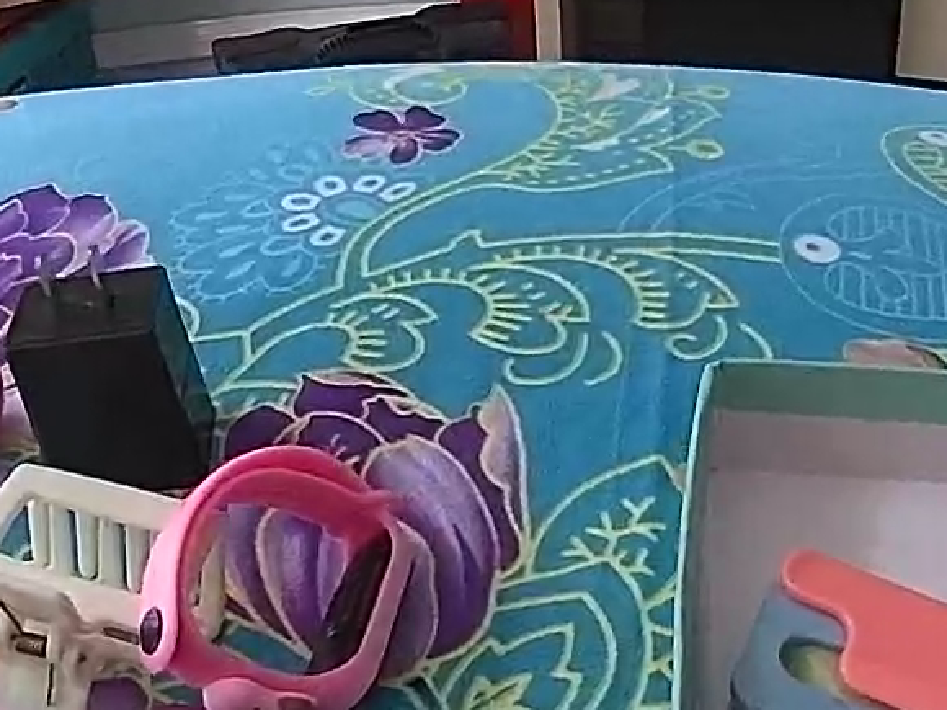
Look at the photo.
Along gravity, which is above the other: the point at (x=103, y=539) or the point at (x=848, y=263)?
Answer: the point at (x=103, y=539)
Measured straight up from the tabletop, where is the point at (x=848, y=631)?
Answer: 1.8 centimetres
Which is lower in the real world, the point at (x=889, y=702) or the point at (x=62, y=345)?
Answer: the point at (x=889, y=702)
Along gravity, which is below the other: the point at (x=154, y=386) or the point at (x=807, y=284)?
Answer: the point at (x=807, y=284)
